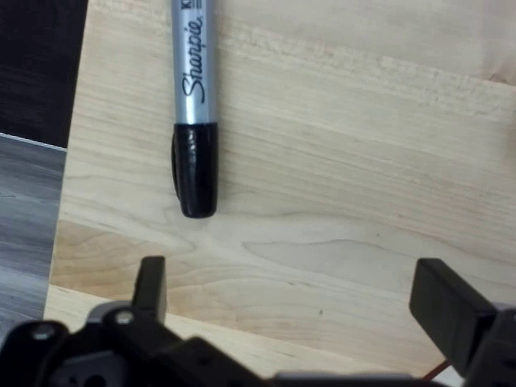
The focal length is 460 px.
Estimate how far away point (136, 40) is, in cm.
24.1
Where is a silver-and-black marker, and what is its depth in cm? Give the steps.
Pixel: (194, 142)
Endpoints: (175, 109), (216, 108)
Apparent span = sqrt((216 - 175)^2 + (109 - 108)^2) = 41 px
Real span ≈ 2.0 cm
Depth = focal length * real span / apparent span = 460 * 2.0 / 41 = 22.4 cm
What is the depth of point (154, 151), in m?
0.256
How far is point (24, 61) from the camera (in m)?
1.040
